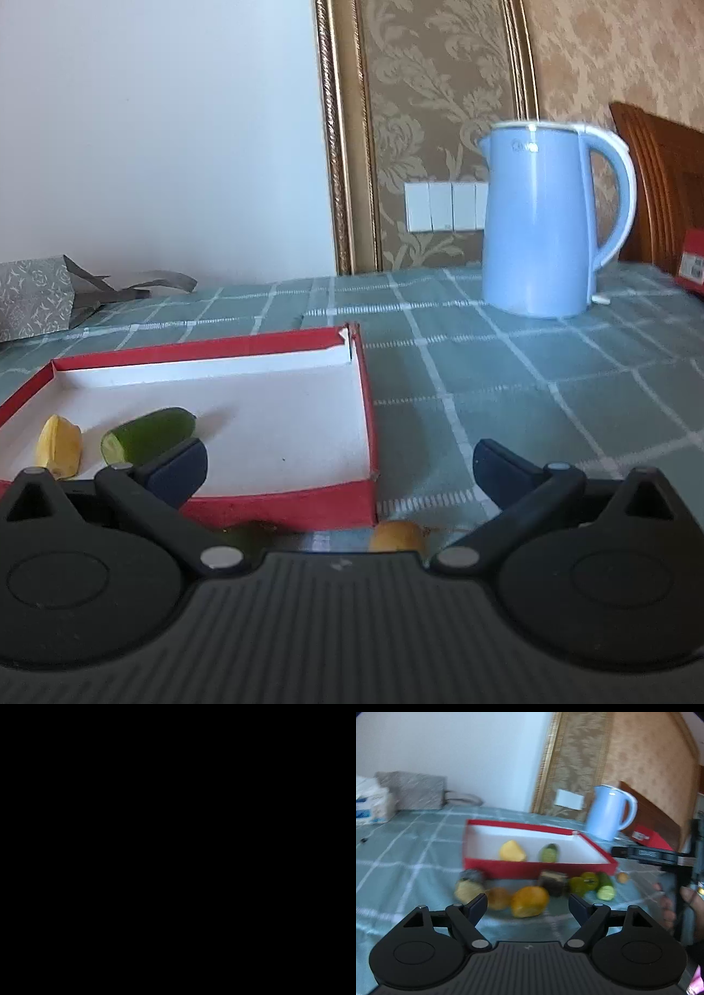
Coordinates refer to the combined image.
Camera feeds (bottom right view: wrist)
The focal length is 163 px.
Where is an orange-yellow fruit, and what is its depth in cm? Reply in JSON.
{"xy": [530, 901], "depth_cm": 18.2}
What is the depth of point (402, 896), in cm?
15.3
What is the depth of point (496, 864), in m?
0.223
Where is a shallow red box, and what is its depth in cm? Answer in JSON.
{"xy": [508, 865], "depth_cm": 23.1}
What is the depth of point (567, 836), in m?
0.472
